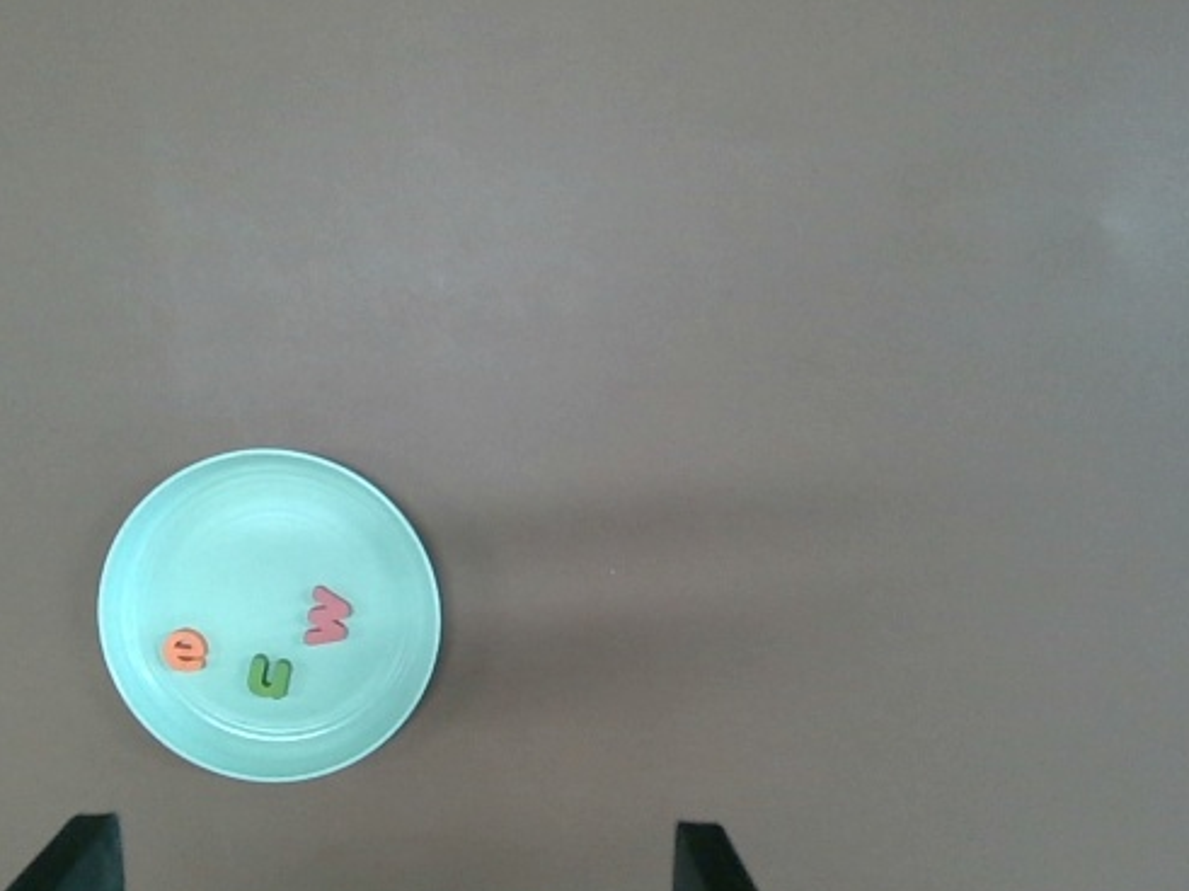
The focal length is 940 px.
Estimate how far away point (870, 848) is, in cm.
58.3
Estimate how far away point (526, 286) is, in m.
0.544
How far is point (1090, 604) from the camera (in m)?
0.566
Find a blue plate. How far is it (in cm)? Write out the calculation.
Position in the image: (265, 599)
Endpoints: (100, 616), (439, 616)
Apparent size = 439 - 100 = 339 px
Physical size: about 19.9 cm
Distance from the camera = focal length * physical size / apparent size = 940 * 19.9 / 339 = 55.2 cm
